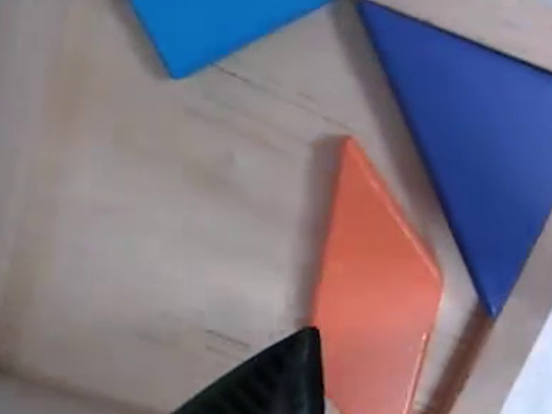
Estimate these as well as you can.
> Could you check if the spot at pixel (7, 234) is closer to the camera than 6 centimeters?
No
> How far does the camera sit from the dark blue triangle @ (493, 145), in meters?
0.114
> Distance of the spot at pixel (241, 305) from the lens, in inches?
5.3
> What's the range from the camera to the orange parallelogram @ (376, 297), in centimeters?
12.5
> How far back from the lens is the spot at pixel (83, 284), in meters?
0.140
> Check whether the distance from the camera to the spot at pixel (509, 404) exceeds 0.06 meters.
Yes
